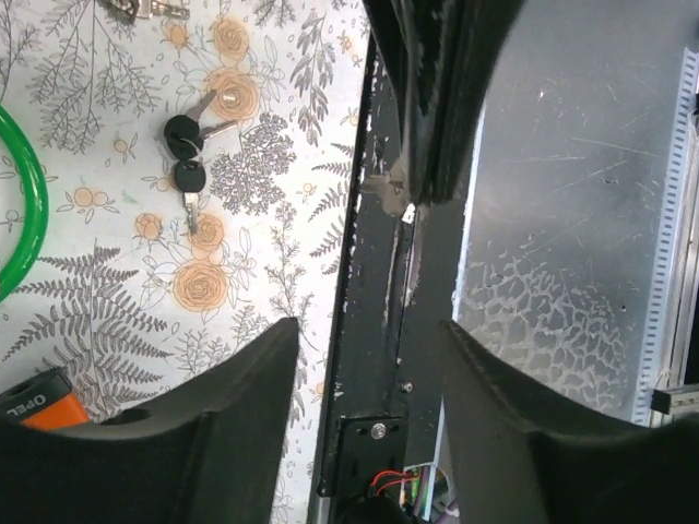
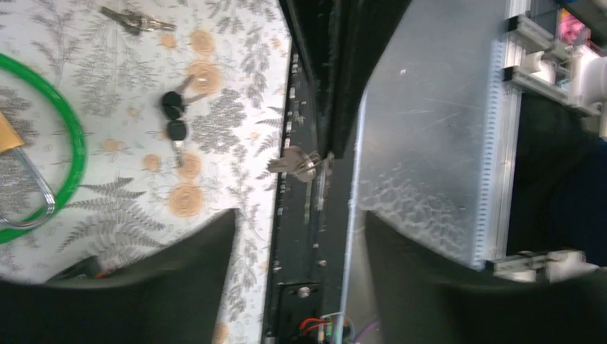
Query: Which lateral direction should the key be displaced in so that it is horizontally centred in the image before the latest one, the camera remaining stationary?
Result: right
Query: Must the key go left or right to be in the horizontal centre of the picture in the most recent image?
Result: right
